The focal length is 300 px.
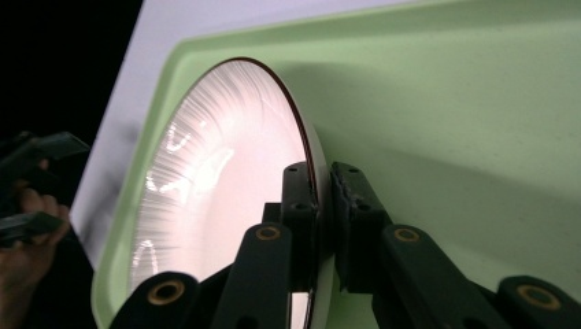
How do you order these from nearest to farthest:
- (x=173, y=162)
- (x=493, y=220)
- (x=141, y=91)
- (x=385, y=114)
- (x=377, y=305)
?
(x=377, y=305) → (x=493, y=220) → (x=385, y=114) → (x=173, y=162) → (x=141, y=91)

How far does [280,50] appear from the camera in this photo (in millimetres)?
185

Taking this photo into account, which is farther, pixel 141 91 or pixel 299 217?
pixel 141 91

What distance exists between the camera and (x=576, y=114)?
3.39 inches

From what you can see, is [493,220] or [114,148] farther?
[114,148]

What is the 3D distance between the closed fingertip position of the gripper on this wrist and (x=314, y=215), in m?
0.039

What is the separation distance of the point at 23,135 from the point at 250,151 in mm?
294

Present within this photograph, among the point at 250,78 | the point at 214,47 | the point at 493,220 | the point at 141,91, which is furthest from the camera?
the point at 141,91

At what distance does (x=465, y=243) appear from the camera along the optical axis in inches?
3.89

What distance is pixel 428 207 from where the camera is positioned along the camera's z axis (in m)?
0.109

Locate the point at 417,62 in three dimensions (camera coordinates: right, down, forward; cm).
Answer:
(5.2, -4.2, 12.2)

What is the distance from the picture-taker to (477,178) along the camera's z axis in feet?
0.328

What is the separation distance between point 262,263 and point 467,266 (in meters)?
0.076

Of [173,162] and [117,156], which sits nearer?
[173,162]

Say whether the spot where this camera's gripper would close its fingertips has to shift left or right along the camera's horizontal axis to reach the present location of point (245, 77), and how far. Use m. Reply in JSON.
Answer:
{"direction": "left", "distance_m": 0.031}

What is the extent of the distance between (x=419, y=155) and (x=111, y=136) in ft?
1.354

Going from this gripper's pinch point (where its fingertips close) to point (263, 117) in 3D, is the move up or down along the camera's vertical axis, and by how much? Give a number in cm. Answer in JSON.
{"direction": "up", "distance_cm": 3.2}

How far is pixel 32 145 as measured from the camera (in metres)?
0.288

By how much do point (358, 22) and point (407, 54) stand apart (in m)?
0.029

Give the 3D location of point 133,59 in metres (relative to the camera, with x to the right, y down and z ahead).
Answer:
(-0.217, -0.145, 0.411)

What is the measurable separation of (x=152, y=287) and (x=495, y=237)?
9.8 cm

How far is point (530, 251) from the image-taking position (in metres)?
0.087

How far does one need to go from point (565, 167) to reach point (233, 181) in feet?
0.502

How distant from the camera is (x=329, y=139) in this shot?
14.7 centimetres

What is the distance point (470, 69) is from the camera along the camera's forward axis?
108mm

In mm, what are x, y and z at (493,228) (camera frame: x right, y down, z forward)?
(65, 20, 94)

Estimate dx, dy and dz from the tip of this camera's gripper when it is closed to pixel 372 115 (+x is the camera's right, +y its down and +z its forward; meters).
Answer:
(0.028, -0.028, 0.020)
